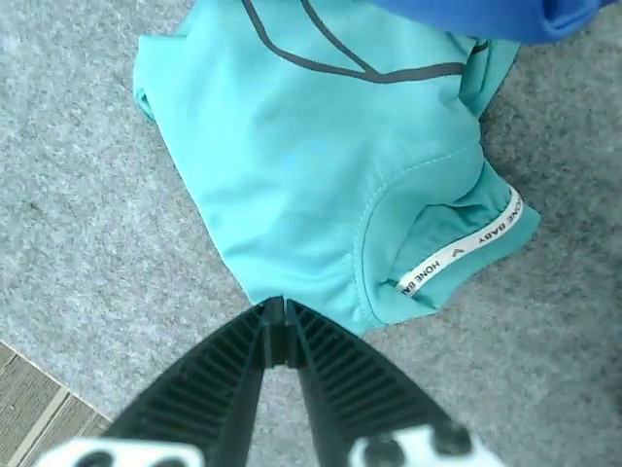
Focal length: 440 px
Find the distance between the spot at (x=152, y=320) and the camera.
about 9.4 inches
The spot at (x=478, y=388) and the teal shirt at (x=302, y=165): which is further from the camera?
the spot at (x=478, y=388)
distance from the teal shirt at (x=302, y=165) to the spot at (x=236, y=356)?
about 3.7 inches
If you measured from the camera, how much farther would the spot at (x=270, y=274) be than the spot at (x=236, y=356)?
about 3.6 inches
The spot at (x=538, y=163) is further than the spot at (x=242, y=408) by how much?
about 4.4 inches
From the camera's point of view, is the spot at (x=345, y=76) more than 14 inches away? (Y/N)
N
